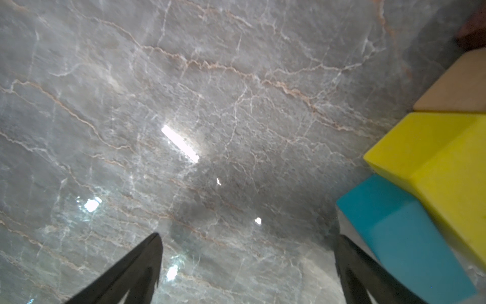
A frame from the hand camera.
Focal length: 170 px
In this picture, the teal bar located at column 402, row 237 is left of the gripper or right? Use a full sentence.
To line up with the teal bar located at column 402, row 237, the gripper must shift right.
